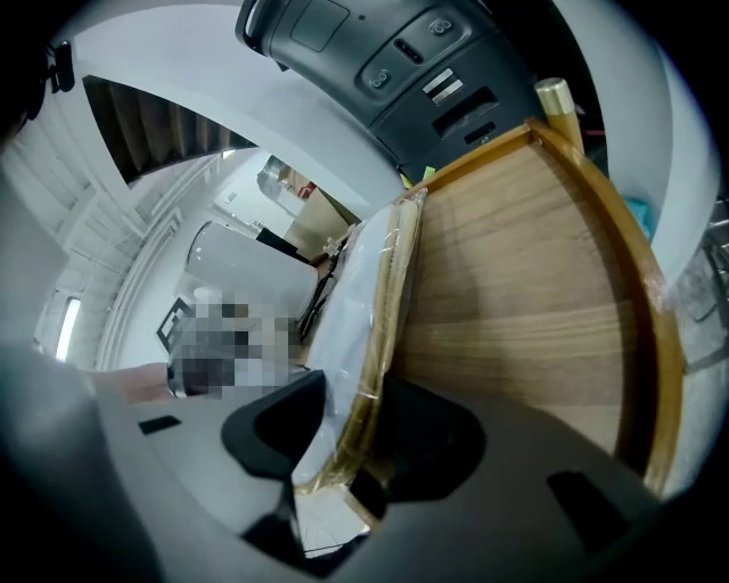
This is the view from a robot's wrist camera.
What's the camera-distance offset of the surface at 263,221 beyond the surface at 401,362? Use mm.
Roughly 2722 millimetres
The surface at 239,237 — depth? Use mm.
Roughly 294 millimetres
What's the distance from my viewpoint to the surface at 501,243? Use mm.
Roughly 87 millimetres
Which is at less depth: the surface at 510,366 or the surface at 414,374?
The surface at 510,366
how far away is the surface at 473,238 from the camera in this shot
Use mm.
Roughly 105 millimetres
